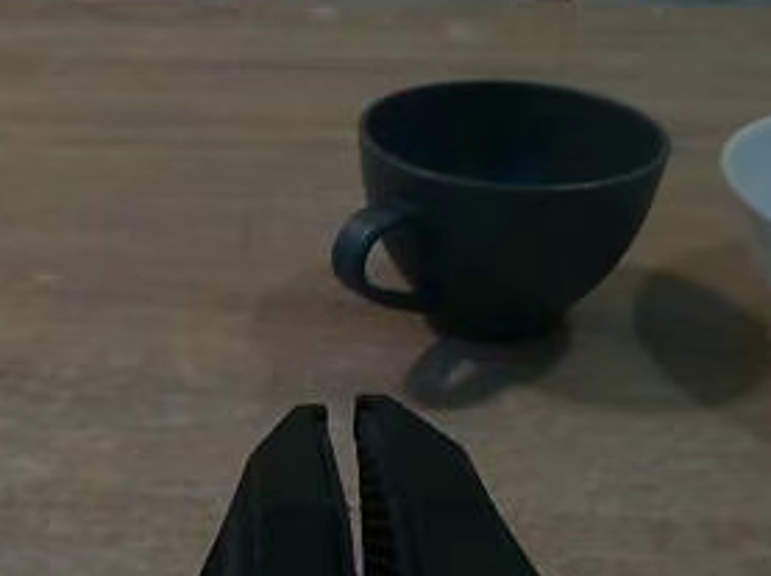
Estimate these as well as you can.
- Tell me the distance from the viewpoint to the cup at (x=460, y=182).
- 30.3 centimeters.
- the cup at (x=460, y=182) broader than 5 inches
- Nope.
